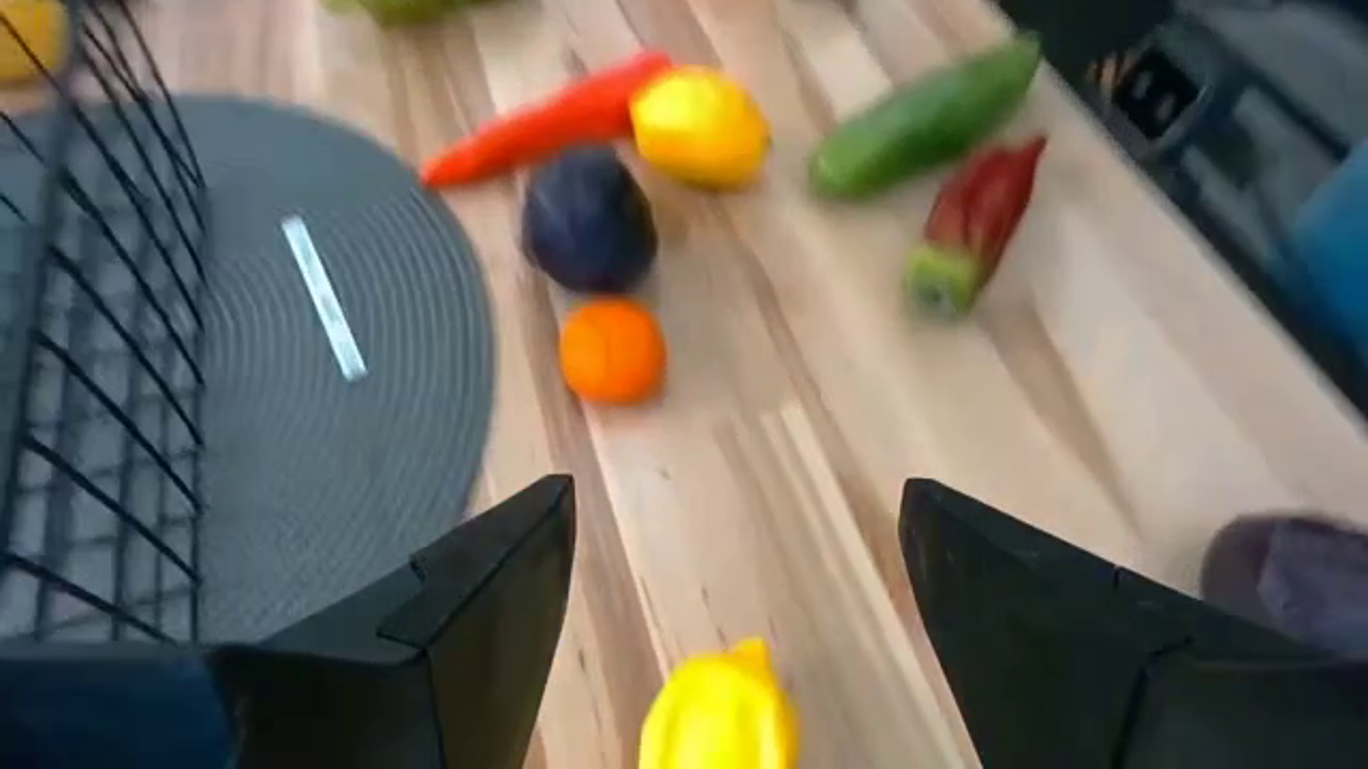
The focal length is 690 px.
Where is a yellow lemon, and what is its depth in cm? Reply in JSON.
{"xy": [700, 129], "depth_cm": 31.6}
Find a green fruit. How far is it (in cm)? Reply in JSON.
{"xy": [937, 116], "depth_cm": 33.5}
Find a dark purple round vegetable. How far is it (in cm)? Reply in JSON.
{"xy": [586, 210], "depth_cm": 27.3}
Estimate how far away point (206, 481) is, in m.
0.265
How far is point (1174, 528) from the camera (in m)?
0.272
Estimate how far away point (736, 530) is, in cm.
26.5
